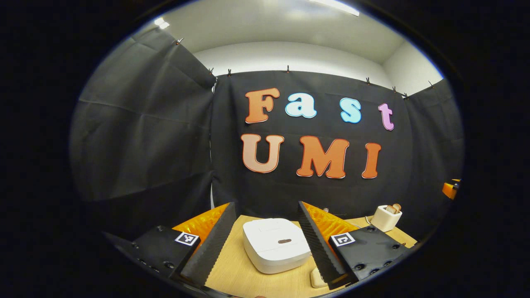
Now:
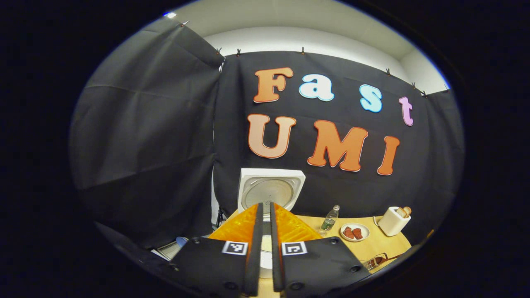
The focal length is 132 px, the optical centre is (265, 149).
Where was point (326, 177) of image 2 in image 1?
[315, 186]
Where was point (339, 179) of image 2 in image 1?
[326, 186]
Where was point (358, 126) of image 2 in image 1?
[340, 137]
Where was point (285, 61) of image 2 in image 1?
[272, 81]
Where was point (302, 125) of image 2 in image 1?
[289, 141]
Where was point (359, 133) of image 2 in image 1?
[341, 144]
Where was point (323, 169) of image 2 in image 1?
[311, 179]
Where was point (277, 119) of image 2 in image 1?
[267, 137]
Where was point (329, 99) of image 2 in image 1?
[312, 116]
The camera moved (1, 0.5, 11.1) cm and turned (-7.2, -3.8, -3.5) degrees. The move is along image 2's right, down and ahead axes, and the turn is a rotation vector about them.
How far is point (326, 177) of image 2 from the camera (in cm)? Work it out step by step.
Same point in image 1: (315, 186)
Lens distortion: too large to triangulate
Depth by eye: about 75.5 cm
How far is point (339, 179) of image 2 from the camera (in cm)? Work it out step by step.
Same point in image 1: (326, 186)
Lens distortion: too large to triangulate
Depth by eye: about 73.1 cm
